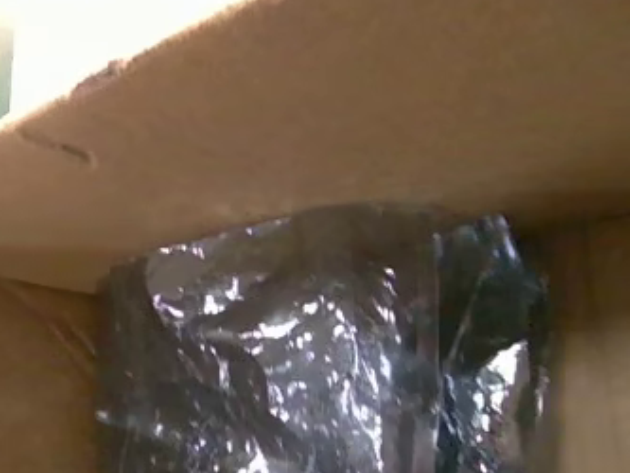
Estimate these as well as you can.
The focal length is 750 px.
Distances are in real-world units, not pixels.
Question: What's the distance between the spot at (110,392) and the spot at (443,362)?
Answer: Roughly 5.3 in.

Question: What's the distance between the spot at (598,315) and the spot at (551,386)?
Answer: Roughly 1.0 in.

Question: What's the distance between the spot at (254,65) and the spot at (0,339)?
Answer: Roughly 6.7 in.

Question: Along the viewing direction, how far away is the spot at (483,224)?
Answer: Roughly 9.0 in.

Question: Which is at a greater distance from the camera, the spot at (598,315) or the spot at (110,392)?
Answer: The spot at (110,392).

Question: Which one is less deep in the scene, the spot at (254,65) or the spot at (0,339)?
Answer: The spot at (254,65).

